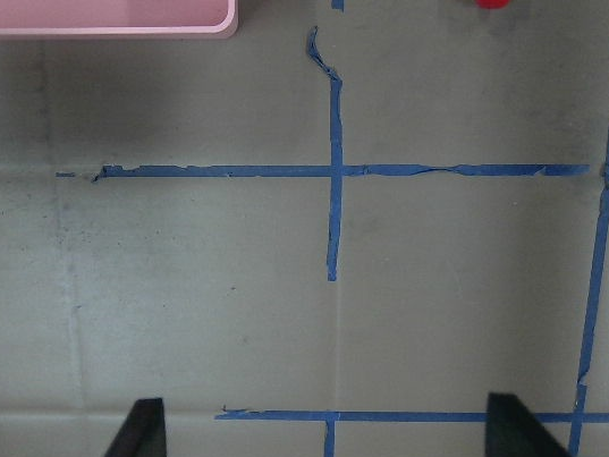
Q1. Has the surface at column 285, row 245 got more than 0.2 m of space between it and the camera? Answer yes or no.
A1. yes

Q2. Has the surface at column 517, row 49 got more than 0.7 m of space between it and the camera? Answer yes or no.
A2. no

Q3. Has the surface at column 506, row 238 got more than 1.2 m of space between it and the camera? Answer yes or no.
A3. no

Q4. Has the surface at column 532, row 227 got more than 0.6 m of space between it and the camera? Answer yes or no.
A4. no

